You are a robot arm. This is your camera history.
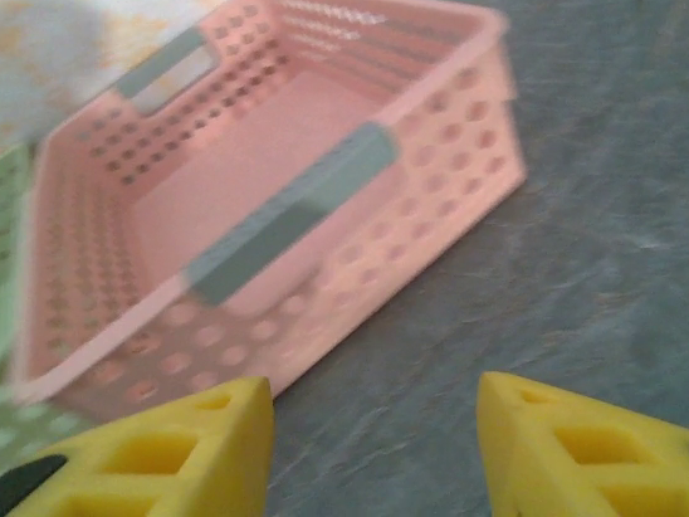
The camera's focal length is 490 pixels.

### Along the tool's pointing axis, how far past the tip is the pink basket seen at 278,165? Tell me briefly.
25.1 centimeters more.

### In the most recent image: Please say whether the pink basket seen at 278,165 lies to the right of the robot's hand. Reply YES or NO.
NO

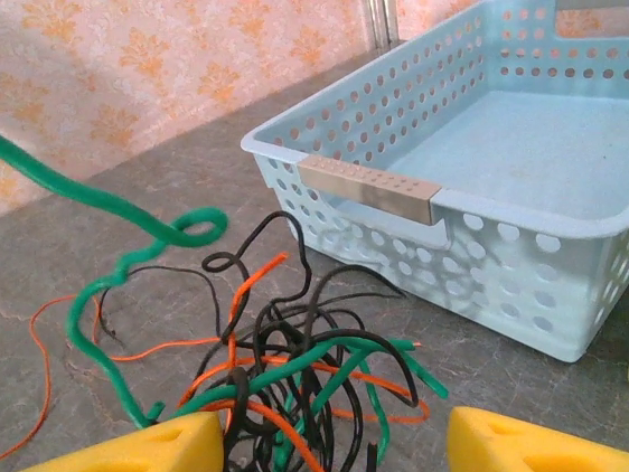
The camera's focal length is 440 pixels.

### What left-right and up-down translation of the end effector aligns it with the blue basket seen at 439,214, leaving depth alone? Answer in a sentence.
The offset is 4.1 centimeters to the right and 1.6 centimeters up.

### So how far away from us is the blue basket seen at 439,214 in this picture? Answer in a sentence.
It's about 17.0 centimeters away.

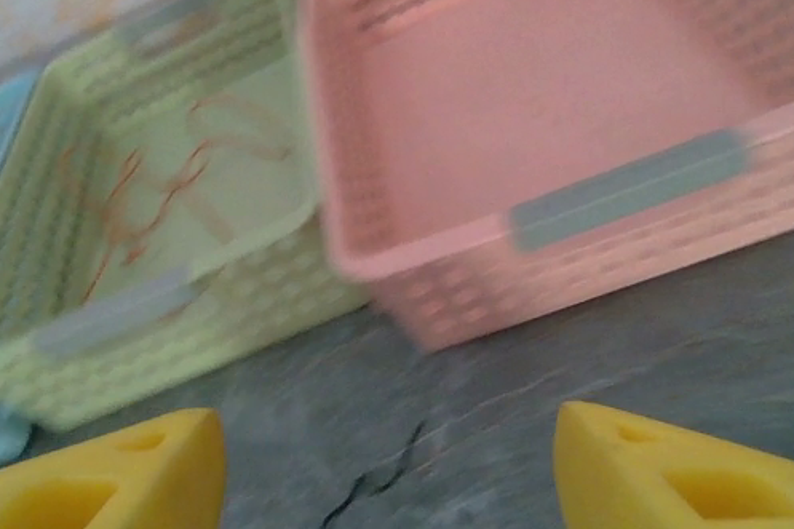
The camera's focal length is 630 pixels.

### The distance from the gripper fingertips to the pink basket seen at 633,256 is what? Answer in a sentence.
That's about 18.4 centimeters.

